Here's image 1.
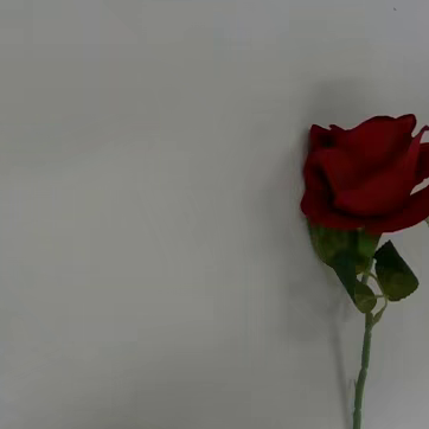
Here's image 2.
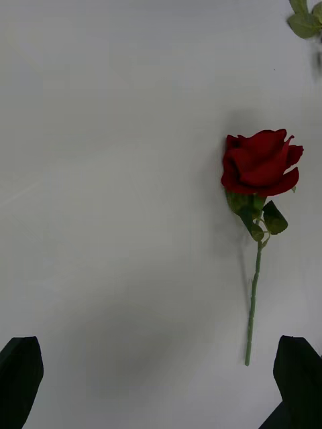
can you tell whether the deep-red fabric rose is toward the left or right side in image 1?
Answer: right
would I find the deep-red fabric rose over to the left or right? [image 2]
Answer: right
